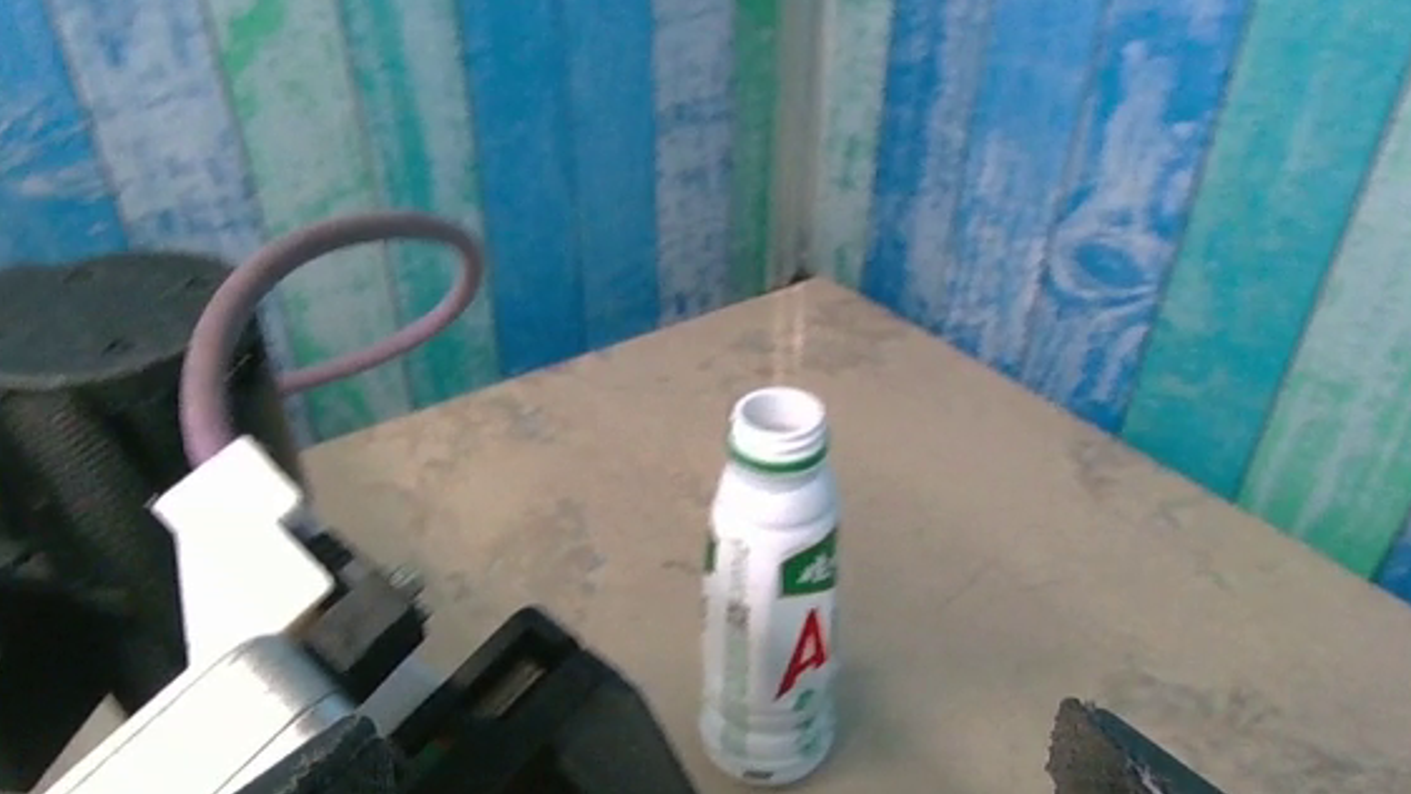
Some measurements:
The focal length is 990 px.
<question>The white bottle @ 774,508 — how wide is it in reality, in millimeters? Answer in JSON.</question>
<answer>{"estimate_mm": 55}</answer>
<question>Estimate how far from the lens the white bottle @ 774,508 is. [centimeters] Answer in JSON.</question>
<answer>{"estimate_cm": 38.8}</answer>
